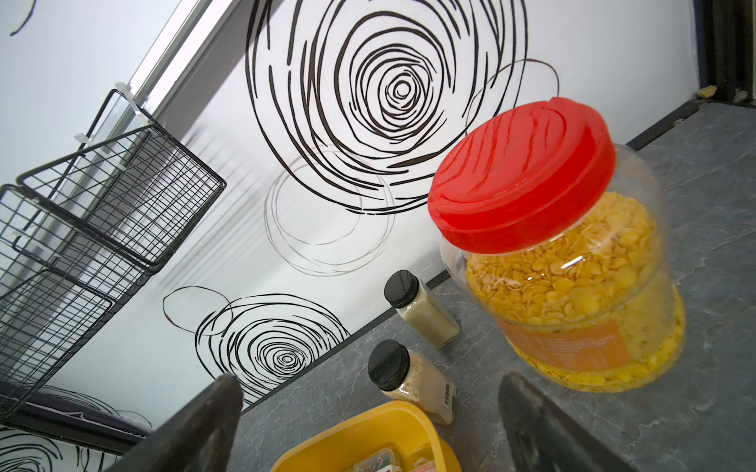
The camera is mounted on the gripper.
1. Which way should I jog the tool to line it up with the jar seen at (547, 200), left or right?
right
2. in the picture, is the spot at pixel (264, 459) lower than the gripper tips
yes
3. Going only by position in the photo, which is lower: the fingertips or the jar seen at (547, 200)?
the fingertips
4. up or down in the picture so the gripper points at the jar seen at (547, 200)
up
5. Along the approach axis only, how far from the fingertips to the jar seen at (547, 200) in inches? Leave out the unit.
2.5
